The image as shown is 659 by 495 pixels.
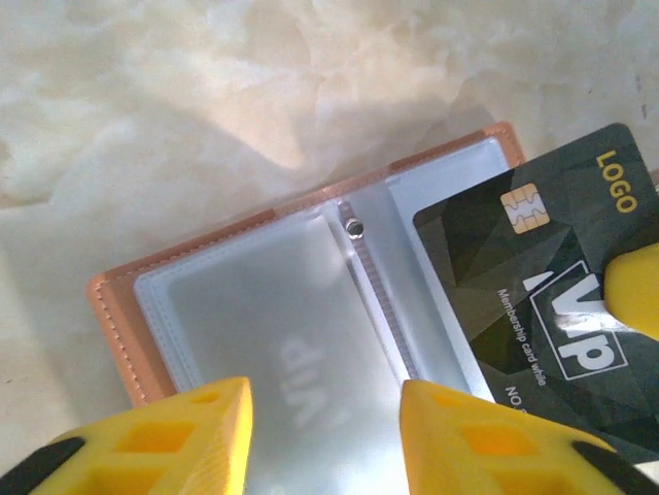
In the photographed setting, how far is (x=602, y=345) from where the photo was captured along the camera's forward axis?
0.333 ft

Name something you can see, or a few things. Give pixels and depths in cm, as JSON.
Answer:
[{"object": "dark card", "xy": [515, 279], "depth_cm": 10.5}, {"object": "wallet", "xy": [258, 299], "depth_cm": 11.9}]

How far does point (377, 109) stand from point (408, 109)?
1.3 centimetres

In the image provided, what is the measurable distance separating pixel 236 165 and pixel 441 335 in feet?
0.29

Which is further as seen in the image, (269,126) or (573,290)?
(269,126)

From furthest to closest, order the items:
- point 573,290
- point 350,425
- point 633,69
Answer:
point 633,69 → point 350,425 → point 573,290

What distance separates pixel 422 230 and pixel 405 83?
7.0 cm

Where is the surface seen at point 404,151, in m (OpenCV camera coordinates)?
(0.030, -0.036, 0.148)

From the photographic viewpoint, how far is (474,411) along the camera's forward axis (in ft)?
0.24

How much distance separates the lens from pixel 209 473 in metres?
0.06

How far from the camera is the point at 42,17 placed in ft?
0.38

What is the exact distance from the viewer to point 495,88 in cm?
16.3

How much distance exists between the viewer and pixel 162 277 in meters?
0.12

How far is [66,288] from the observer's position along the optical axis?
0.368 ft

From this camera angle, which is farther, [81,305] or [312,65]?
[312,65]

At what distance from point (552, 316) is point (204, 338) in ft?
0.31

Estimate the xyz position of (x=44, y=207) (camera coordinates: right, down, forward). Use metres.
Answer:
(-0.078, -0.012, 0.112)

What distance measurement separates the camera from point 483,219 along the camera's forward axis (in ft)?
0.34
